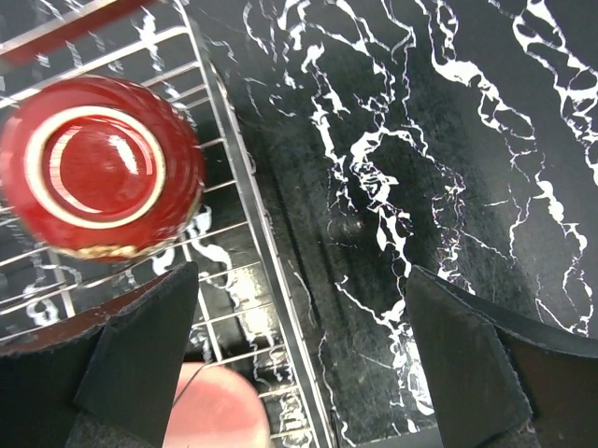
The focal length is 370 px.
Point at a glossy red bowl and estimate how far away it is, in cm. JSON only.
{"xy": [103, 167], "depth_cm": 17.8}
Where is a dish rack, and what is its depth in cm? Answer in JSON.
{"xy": [47, 287], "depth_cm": 31.7}
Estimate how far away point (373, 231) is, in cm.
26.4
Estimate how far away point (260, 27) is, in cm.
27.5
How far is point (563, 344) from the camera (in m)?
0.071
